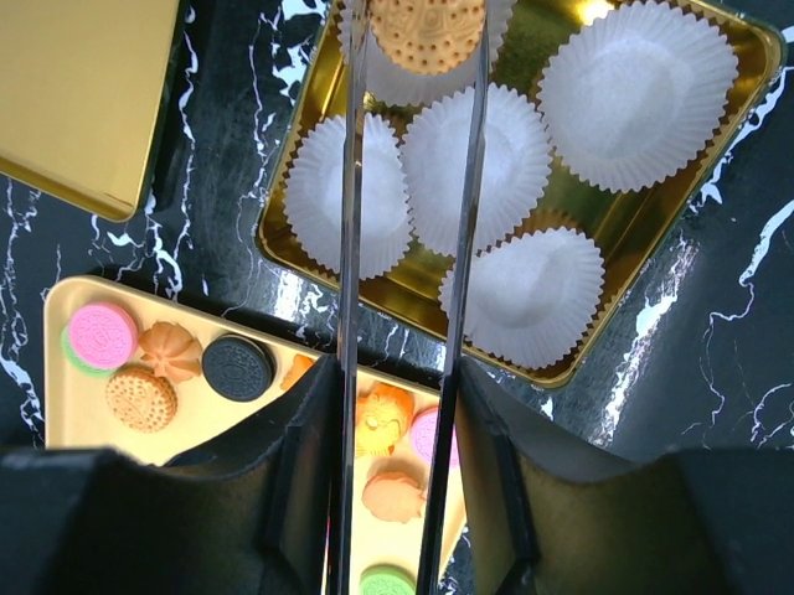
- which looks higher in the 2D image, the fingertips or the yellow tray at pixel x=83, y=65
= the yellow tray at pixel x=83, y=65
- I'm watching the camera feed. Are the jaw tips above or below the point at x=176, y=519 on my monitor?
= above
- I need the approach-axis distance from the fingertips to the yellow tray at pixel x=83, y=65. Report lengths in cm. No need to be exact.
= 19
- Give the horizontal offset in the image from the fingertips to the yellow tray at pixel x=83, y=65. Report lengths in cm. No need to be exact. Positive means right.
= -18
